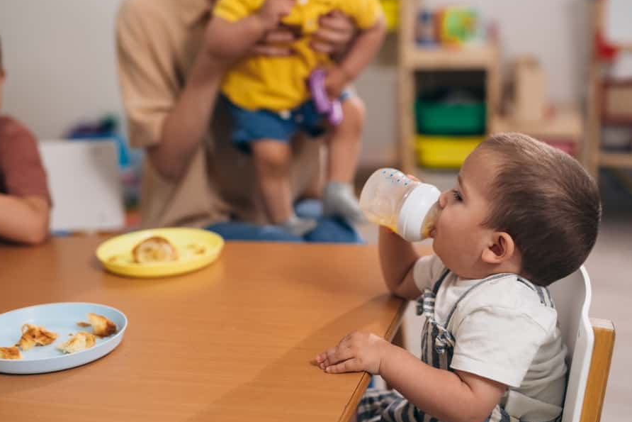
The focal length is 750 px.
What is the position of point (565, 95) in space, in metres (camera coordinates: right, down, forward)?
(1.23, -0.57, 3.73)

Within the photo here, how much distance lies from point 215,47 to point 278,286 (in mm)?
631

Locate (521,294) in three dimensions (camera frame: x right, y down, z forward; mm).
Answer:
(240, 98, 878)

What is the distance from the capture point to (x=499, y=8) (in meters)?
3.72

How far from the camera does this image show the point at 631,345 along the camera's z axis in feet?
7.31

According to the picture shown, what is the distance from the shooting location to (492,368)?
0.83m

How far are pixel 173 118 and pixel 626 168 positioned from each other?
2.83 metres

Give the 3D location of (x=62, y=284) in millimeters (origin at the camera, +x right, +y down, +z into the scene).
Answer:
(-394, 115, 1170)

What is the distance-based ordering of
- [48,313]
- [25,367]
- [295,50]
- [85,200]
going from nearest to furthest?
[25,367]
[48,313]
[295,50]
[85,200]

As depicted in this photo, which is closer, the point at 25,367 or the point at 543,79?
the point at 25,367

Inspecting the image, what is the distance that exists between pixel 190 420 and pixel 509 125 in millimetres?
2934

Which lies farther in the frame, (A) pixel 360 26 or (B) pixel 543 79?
(B) pixel 543 79

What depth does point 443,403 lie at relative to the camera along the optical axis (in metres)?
0.84

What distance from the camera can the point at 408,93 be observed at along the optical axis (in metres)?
3.63

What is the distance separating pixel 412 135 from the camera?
372cm

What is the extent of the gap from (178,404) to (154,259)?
46 centimetres

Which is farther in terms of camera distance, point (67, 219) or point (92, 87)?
point (92, 87)

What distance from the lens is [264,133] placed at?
64.6 inches

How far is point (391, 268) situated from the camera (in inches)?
42.5

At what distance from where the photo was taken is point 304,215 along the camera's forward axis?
1803 millimetres

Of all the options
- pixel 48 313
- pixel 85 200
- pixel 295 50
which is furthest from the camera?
pixel 85 200

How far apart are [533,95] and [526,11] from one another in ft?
1.83

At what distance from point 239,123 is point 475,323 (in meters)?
0.94
